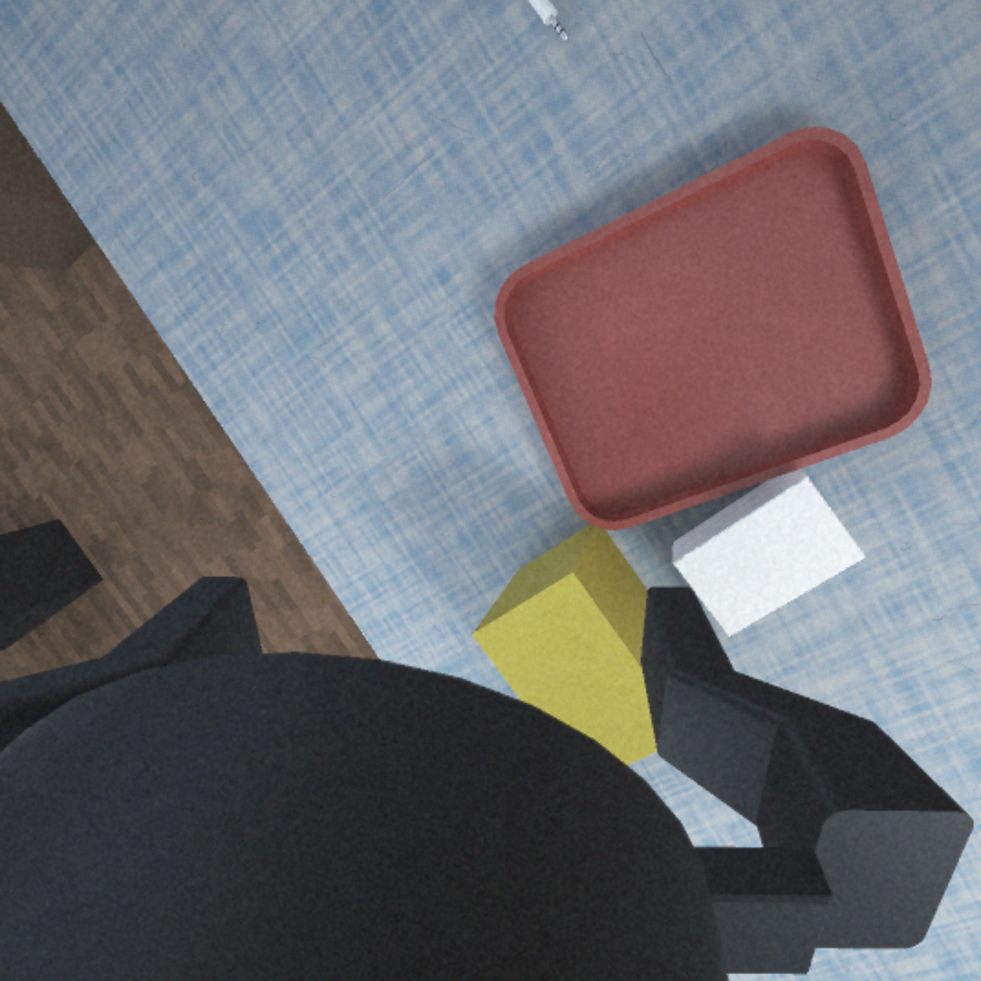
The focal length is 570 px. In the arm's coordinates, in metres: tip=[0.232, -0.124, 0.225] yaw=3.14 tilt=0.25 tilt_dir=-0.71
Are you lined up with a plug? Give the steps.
Plug: pixel (546, 11)
Spot straight below the gripper: (603, 438)
Error right in the image ≈ -0.037 m
Error up in the image ≈ 0.220 m
Image right, in the arm's axes = (cos(yaw), sin(yaw)) = (cos(3.14), sin(3.14)) = (-1.000, 0.002)
Image up, in the arm's axes = (-sin(yaw), cos(yaw)) = (-0.002, -1.000)
Move = error right × image right + error up × image up = -0.037 × (-1.000, 0.002) + 0.220 × (-0.002, -1.000) = (0.037, -0.220) m
Goal = tip + move = (0.232, -0.124) + (0.037, -0.220) = (0.269, -0.344) m
Length of the move = √(0.037² + (-0.220)²) = 0.223 m
Lined up (within 0.02 m)? 0.223 ≥ 0.02, so no
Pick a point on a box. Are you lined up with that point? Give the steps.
Box: pixel (764, 551)
Spot straight below the gripper: (603, 438)
Error right in the image ≈ 0.093 m
Error up in the image ≈ -0.051 m
Image right, in the arm's axes = (cos(yaw), sin(yaw)) = (cos(3.14), sin(3.14)) = (-1.000, 0.002)
Image up, in the arm's axes = (-sin(yaw), cos(yaw)) = (-0.002, -1.000)
Move = error right × image right + error up × image up = 0.093 × (-1.000, 0.002) + (-0.051) × (-0.002, -1.000) = (-0.093, 0.051) m
Goal = tip + move = (0.232, -0.124) + (-0.093, 0.051) = (0.139, -0.073) m
Length of the move = √((-0.093)² + 0.051²) = 0.106 m
Lined up (within 0.02 m)? 0.106 ≥ 0.02, so no
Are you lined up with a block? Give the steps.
Block: pixel (577, 641)
Spot straight below the gripper: (603, 438)
Error right in the image ≈ 0.002 m
Error up in the image ≈ -0.088 m
Image right, in the arm's axes = (cos(yaw), sin(yaw)) = (cos(3.14), sin(3.14)) = (-1.000, 0.002)
Image up, in the arm's axes = (-sin(yaw), cos(yaw)) = (-0.002, -1.000)
Move = error right × image right + error up × image up = 0.002 × (-1.000, 0.002) + (-0.088) × (-0.002, -1.000) = (-0.002, 0.088) m
Goal = tip + move = (0.232, -0.124) + (-0.002, 0.088) = (0.230, -0.036) m
Length of the move = √((-0.002)² + 0.088²) = 0.088 m
Lined up (within 0.02 m)? 0.088 ≥ 0.02, so no
